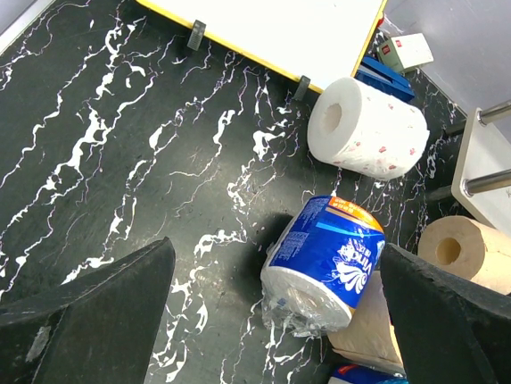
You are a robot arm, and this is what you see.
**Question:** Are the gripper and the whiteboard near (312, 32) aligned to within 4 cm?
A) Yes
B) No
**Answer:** B

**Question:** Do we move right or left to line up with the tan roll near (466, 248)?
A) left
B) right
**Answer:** B

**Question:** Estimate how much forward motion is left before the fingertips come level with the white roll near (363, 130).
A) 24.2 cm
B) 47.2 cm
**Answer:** A

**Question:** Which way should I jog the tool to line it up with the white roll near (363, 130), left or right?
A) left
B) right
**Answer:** B

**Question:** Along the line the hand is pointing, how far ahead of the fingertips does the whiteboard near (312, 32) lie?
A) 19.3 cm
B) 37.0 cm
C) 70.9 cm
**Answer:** B

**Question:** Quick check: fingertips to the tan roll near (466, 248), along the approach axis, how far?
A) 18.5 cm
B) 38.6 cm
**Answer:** A

